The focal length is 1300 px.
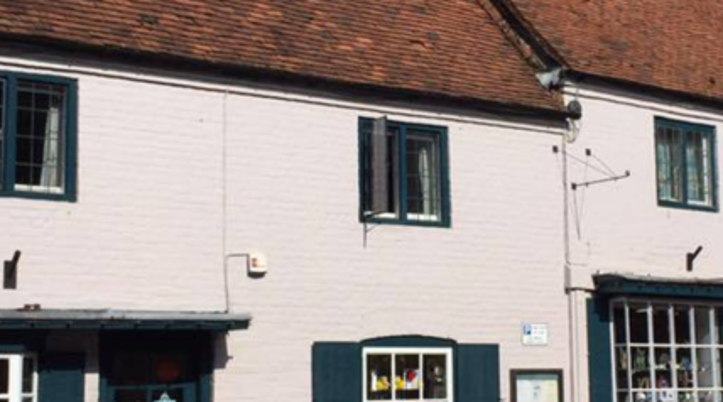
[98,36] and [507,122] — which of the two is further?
[507,122]

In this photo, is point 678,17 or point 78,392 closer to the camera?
point 78,392

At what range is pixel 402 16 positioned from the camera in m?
17.4

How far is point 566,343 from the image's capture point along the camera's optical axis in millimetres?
16663

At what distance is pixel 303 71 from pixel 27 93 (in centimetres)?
323

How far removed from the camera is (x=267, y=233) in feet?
47.1

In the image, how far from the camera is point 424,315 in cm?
1547

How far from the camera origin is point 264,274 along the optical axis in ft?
46.8

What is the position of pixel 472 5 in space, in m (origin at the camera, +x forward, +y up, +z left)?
(18.63, 2.80, -1.59)

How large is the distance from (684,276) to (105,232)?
27.8ft

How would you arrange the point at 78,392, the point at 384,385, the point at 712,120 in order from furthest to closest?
1. the point at 712,120
2. the point at 384,385
3. the point at 78,392

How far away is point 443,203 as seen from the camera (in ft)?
51.9

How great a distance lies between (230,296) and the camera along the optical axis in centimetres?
1402

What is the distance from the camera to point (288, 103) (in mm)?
14772

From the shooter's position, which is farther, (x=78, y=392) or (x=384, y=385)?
(x=384, y=385)

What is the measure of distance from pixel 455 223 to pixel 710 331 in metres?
4.41

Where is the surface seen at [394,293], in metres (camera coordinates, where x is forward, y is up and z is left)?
(15.25, -1.07, -0.38)

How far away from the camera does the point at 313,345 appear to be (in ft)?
47.8

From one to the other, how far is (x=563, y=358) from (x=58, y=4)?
25.1 feet

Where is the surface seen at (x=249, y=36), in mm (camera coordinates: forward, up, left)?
(15025, 1908, 1301)

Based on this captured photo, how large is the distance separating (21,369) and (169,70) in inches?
141

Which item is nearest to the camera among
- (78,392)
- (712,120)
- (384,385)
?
(78,392)

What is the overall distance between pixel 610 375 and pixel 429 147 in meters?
3.84
